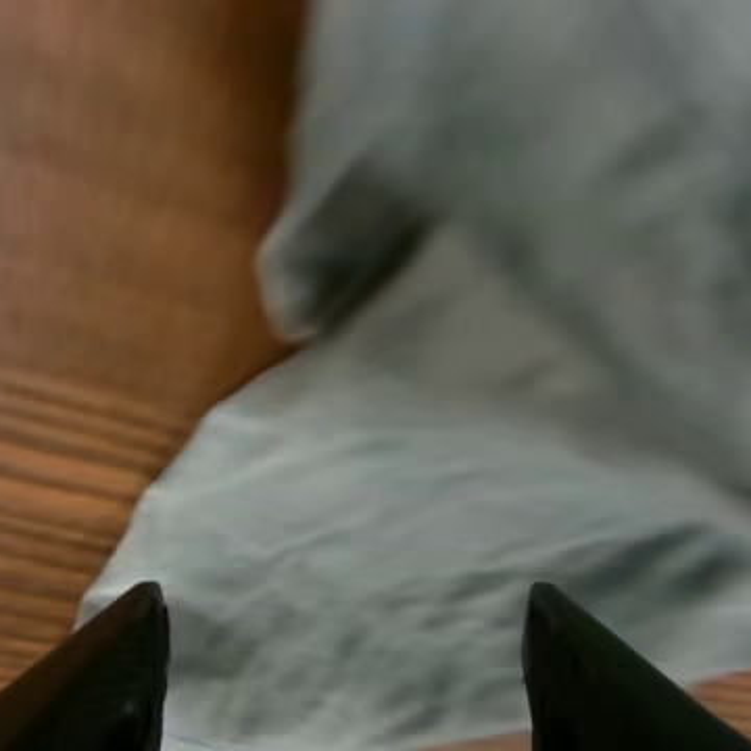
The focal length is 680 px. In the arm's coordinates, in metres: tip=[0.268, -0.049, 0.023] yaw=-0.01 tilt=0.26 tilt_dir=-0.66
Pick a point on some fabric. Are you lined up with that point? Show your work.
Fabric: pixel (639, 253)
Spot straight below the gripper: (303, 441)
Gap right in the picture ≈ 0.060 m
Gap up in the picture ≈ 0.033 m
Picture right, in the arm's axes = (cos(yaw), sin(yaw)) = (cos(-0.01), sin(-0.01)) = (1.000, -0.010)
Picture up, in the arm's axes = (-sin(yaw), cos(yaw)) = (0.010, 1.000)
Move = gap right · picture right + gap up · picture up = 0.060 · (1.000, -0.010) + 0.033 · (0.010, 1.000) = (0.060, 0.032) m
New position = tip + move = (0.268, -0.049) + (0.060, 0.032) = (0.328, -0.017) m
Distance to move = √(0.060² + 0.032²) = 0.068 m
Lined up (within 0.02 m)? 0.068 ≥ 0.02, so no
